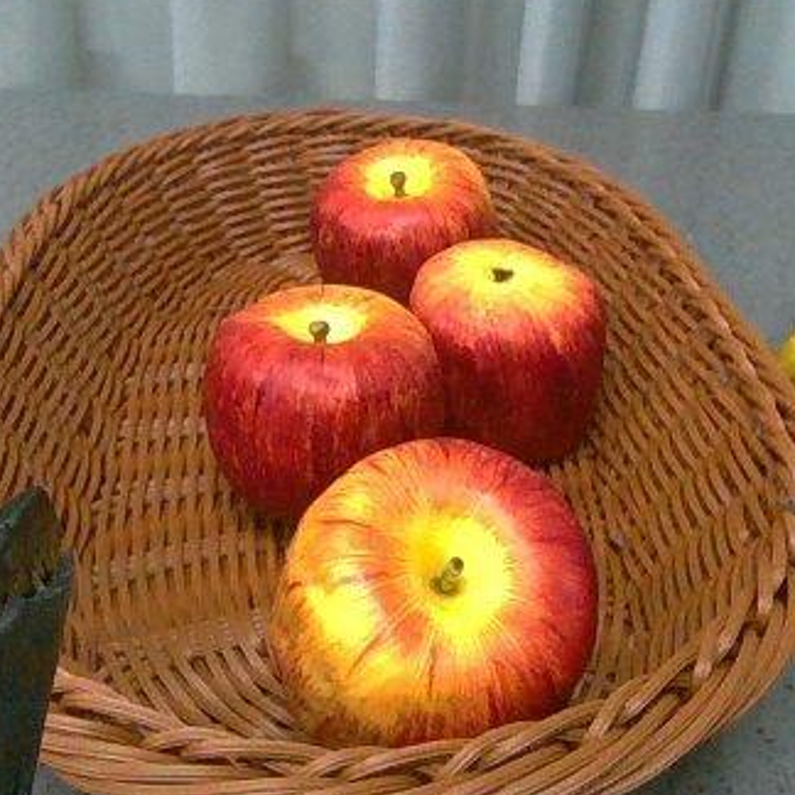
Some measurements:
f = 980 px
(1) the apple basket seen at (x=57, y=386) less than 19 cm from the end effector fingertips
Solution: no
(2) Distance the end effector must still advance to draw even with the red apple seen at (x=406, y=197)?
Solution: The red apple seen at (x=406, y=197) is 25 cm ahead.
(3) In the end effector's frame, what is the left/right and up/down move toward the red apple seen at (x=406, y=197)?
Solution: In the gripper's frame, pointing the fingers straight at the red apple seen at (x=406, y=197) calls for a shift of 1 cm to the right and 8 cm down.
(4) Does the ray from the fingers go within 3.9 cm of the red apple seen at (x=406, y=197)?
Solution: no
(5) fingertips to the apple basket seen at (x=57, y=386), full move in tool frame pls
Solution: Using the gripper's own axes, the move from the fingertips to the apple basket seen at (x=57, y=386) is 11 cm to the left, 11 cm down and 18 cm forward.
